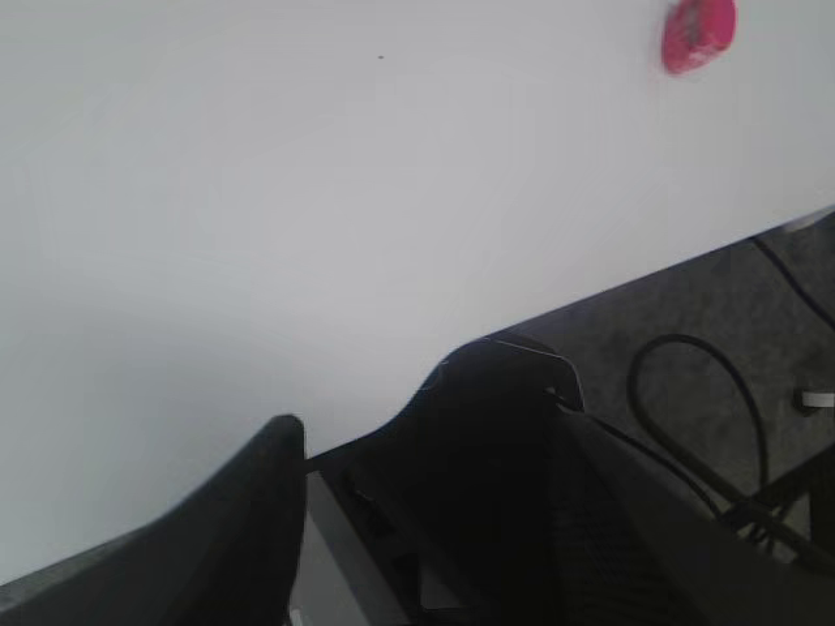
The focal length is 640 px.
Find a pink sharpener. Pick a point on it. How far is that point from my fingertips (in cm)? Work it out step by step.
Where the fingertips would meet: pixel (431, 460), depth ~ 12.0 cm
Pink sharpener: pixel (698, 31), depth ~ 33.2 cm
Ahead = object depth - fingertip depth = 33.2 - 12.0 = 21.2 cm
Right of the fingertips ~ 14.1 cm
Down from the fingertips ~ -16.5 cm
Total distance = sqrt(ahead**2 + right**2 + down**2) = sqrt(21.2**2 + 14.1**2 + (-16.5)**2) = 30.3 cm
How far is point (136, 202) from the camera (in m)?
0.28
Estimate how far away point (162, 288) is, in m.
0.28
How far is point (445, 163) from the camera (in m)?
0.33
